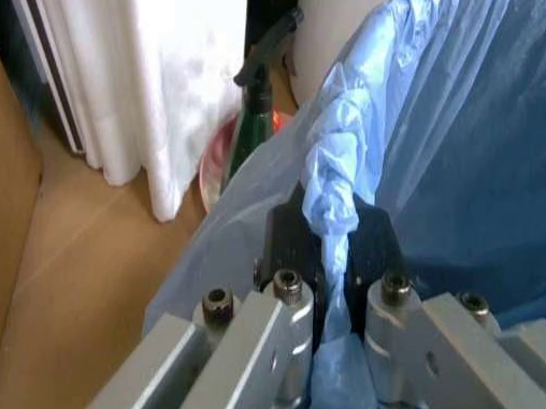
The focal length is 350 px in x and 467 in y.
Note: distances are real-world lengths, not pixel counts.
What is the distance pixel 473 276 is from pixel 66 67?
0.439 meters

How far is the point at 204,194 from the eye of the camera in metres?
0.496

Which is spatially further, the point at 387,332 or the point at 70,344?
the point at 70,344

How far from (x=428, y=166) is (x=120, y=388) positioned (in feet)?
0.621

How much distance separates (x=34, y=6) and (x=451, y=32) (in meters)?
0.403

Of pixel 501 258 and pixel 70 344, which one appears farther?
pixel 70 344

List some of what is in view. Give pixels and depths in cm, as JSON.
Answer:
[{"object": "trash bin", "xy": [509, 152], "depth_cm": 19.3}]

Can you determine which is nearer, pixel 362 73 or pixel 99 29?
pixel 362 73

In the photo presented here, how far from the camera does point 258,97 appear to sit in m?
0.379

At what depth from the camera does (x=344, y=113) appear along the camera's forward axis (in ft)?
0.359

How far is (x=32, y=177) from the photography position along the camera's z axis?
0.457m

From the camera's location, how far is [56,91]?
43.5 centimetres

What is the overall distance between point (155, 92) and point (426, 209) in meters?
0.283

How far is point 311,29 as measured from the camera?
54.7 cm

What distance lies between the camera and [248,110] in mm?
392

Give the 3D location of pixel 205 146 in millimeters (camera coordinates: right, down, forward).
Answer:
(-98, -64, 520)

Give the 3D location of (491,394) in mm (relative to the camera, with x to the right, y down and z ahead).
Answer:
(37, 24, 57)

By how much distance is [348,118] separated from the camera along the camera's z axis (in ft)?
0.358
